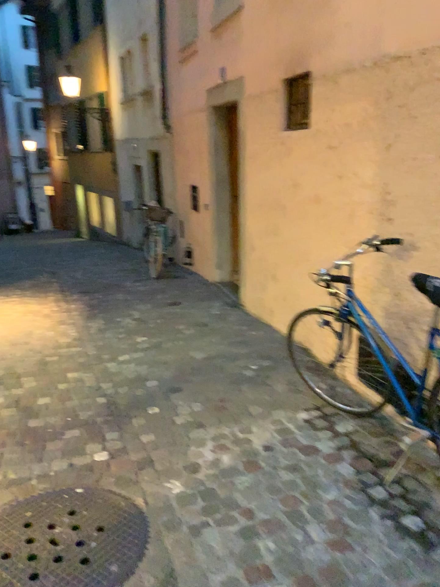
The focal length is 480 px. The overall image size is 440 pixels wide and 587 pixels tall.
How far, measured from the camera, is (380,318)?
275 cm

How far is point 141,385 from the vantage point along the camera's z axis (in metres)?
3.28

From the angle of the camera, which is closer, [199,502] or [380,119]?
[199,502]

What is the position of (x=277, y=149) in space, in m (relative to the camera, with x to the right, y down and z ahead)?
(0.49, -1.22, 4.09)

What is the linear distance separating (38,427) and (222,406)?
1.06 metres

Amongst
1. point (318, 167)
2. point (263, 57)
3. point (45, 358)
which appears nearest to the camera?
point (318, 167)

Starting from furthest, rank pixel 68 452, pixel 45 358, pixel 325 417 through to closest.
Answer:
1. pixel 45 358
2. pixel 325 417
3. pixel 68 452

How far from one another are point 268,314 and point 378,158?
224cm

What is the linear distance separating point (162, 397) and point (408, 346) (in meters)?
1.51

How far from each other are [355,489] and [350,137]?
196 centimetres

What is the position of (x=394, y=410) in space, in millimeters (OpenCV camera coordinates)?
(973, 655, 2710)

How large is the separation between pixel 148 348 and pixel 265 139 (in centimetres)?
211

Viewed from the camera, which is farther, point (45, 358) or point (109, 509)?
point (45, 358)

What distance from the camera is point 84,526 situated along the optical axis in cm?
193

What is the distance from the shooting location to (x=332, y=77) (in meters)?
3.07

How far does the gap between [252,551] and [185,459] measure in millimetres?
691

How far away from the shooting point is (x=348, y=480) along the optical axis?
2166 millimetres

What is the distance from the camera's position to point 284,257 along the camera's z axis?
4.12 meters

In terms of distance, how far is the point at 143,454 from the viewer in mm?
2448

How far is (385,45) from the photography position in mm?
2496

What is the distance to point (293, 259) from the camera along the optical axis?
3.93 metres

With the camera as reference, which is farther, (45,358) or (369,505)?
(45,358)

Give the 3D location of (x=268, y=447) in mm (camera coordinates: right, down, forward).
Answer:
(244, 781, 2462)
